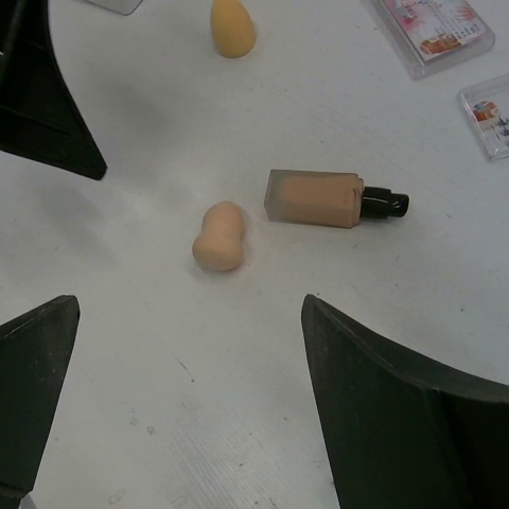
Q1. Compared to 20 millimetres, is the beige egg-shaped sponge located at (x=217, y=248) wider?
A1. Yes

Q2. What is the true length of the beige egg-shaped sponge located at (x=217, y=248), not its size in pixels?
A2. About 53 millimetres

